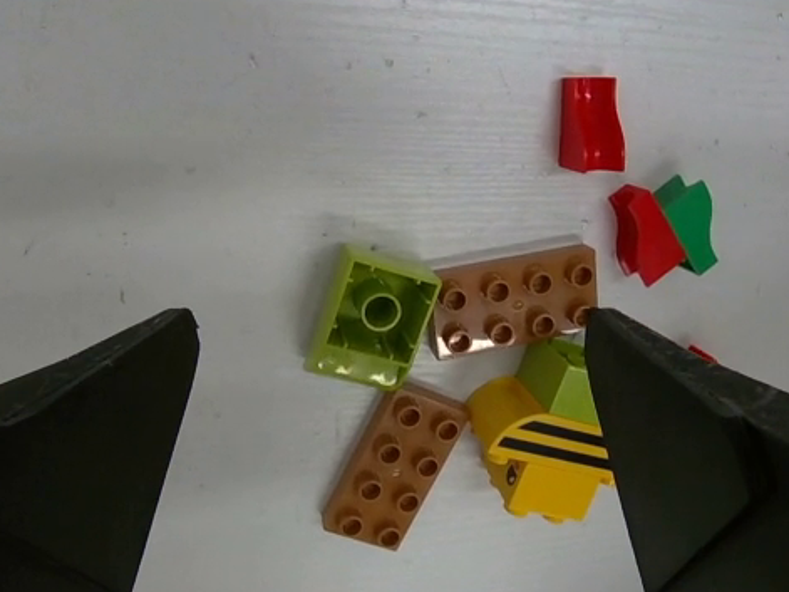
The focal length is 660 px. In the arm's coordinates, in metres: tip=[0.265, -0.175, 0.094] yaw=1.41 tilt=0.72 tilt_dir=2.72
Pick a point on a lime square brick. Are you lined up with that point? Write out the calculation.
Lime square brick: pixel (379, 306)
Where the gripper would land if lowered vertically: (351, 266)
Offset right in the image ≈ 0.011 m
Offset up in the image ≈ -0.015 m
Image right, in the arm's axes = (cos(yaw), sin(yaw)) = (cos(1.41), sin(1.41)) = (0.160, 0.987)
Image up, in the arm's axes = (-sin(yaw), cos(yaw)) = (-0.987, 0.160)
Move = offset right * image right + offset up * image up = 0.011 * (0.160, 0.987) + (-0.015) * (-0.987, 0.160) = (0.017, 0.008) m
New position = tip + move = (0.265, -0.175) + (0.017, 0.008) = (0.282, -0.167) m
Distance to move = sqrt(0.017^2 + 0.008^2) = 0.019 m
Lined up (within 0.02 m)? 0.019 < 0.02, so yes
